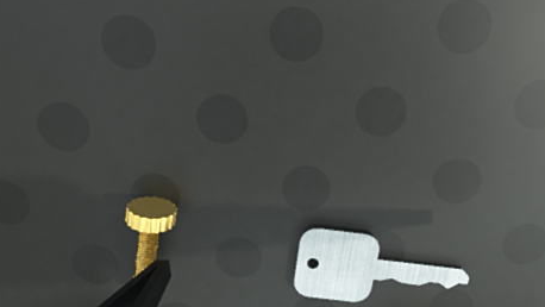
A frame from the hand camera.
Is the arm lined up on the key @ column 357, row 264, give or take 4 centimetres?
yes
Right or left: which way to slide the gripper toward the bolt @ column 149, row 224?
left
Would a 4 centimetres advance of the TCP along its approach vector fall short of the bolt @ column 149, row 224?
no
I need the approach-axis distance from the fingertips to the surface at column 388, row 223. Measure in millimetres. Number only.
31
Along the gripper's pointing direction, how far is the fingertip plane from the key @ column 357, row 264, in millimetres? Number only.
27
